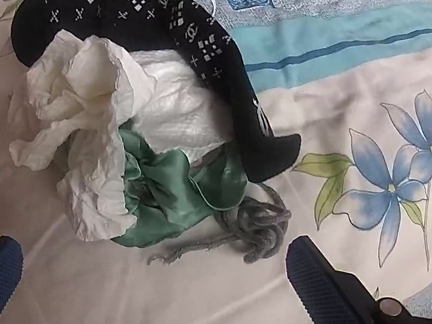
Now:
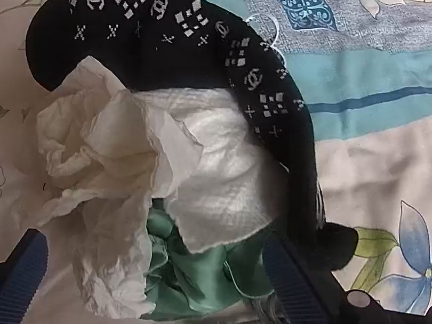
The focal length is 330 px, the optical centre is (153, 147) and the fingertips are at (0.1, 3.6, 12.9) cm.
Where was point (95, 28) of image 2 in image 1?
[65, 13]
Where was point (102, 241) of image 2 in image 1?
[85, 164]
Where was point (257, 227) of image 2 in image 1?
[213, 143]
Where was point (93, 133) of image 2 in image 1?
[71, 70]
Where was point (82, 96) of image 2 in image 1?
[61, 53]
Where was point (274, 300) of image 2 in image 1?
[244, 214]
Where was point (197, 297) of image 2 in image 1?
[171, 203]
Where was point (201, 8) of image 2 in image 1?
out of view
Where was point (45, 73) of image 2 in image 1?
[27, 53]
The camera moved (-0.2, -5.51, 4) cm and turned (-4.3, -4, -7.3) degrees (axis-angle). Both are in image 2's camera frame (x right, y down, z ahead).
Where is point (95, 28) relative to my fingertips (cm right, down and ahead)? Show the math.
Match in image 1: (65, 13)
Lens distortion: too large to triangulate
Depth by eye ~ 18.0 cm
Right of the camera ~ -3.4 cm
Down from the camera ~ -6.9 cm
From the fingertips = (right, down, depth) - fingertips = (-3.4, -6.9, 18.0) - (0.1, 3.6, 12.9) = (-3.5, -10.5, 5.1) cm
If I closed now, would that point be between the fingertips? no
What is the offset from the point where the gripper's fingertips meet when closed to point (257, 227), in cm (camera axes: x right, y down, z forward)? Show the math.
Match in image 1: (213, 143)
Lens distortion: small
Corrected for the turn = (213, 143) rotated by (4.3, 4, 7.3) degrees = (239, 127)
Parallax in y = 127 - 227 = -100 px
Pixels from centre = 127 - 147 = -20 px
Depth = (focal length * move down - pixels from centre * move ahead) / parallax = (330 * (-5.51) - (-20) * 4) / (-100) = (-1818.3 - (-80)) / (-100) = -1738.3 / (-100) = 17.4 cm
Right of the camera ~ 5.8 cm
Down from the camera ~ 4.5 cm
From the fingertips = (right, down, depth) - fingertips = (5.8, 4.5, 17.4) - (0.1, 3.6, 12.9) = (5.7, 0.9, 4.5) cm
If I closed now, would that point be between the fingertips? no
